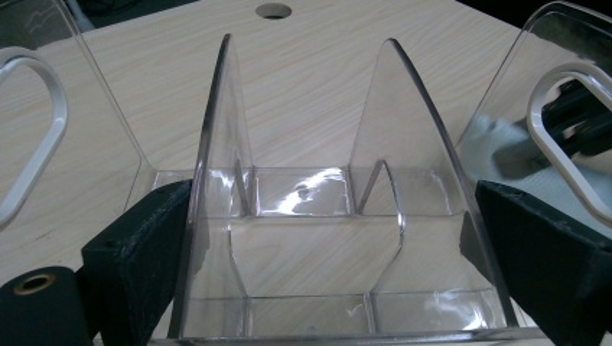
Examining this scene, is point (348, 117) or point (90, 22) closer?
point (348, 117)

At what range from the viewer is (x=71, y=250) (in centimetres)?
20.9

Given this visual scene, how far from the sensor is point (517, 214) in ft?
0.253

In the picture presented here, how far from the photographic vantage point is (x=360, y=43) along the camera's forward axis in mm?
386

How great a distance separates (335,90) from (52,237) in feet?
0.881

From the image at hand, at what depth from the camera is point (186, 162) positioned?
260 mm

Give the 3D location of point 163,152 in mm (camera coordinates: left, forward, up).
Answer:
(121, 266, 18)

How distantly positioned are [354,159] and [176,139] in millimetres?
156

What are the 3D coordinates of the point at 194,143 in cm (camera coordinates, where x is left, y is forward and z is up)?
(9.8, 27.3, 2.6)

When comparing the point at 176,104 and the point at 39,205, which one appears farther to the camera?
the point at 176,104

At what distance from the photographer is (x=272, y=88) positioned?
325 mm

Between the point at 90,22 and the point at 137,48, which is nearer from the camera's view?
the point at 137,48

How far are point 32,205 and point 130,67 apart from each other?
0.588ft

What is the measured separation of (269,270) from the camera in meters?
0.207

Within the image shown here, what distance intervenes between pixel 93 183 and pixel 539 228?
0.271m

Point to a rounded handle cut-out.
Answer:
(569, 144)

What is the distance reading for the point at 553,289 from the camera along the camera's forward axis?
68mm

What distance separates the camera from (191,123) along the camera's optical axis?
288 millimetres
